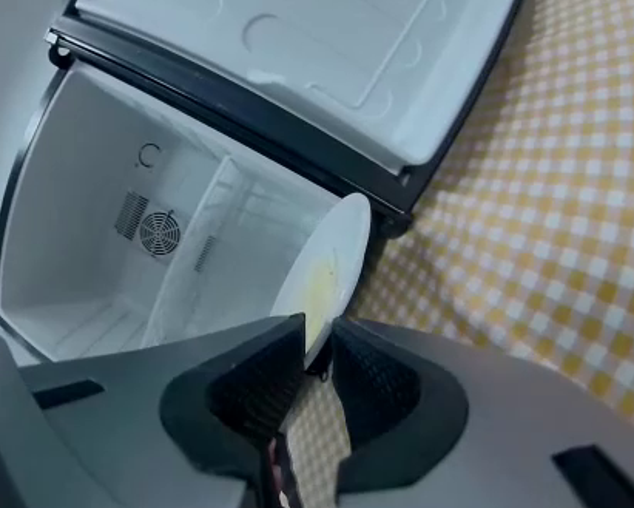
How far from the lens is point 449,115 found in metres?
0.135

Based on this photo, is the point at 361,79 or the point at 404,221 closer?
the point at 361,79

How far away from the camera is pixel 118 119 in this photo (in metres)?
0.265

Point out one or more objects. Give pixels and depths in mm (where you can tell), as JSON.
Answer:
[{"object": "plate", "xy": [329, 254]}, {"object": "fridge", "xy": [134, 218], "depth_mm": 386}]

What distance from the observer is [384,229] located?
0.269 metres

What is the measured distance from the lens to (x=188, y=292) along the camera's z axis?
44.1 cm

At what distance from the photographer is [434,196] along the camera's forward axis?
0.761ft

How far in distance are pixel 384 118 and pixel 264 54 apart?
0.118 meters

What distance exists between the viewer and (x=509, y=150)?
0.152 meters

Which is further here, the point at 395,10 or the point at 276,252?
the point at 276,252

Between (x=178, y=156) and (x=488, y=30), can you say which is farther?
(x=178, y=156)

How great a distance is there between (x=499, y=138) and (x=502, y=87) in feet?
0.232

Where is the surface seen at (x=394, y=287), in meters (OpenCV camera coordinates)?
(0.083, 0.038, 0.249)

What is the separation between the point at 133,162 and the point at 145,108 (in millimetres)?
228

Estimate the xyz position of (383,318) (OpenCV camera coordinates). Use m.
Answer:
(0.071, 0.071, 0.248)

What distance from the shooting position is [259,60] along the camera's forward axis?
144 millimetres

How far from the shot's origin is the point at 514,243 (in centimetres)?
13.6

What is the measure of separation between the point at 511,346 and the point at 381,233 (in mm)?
185
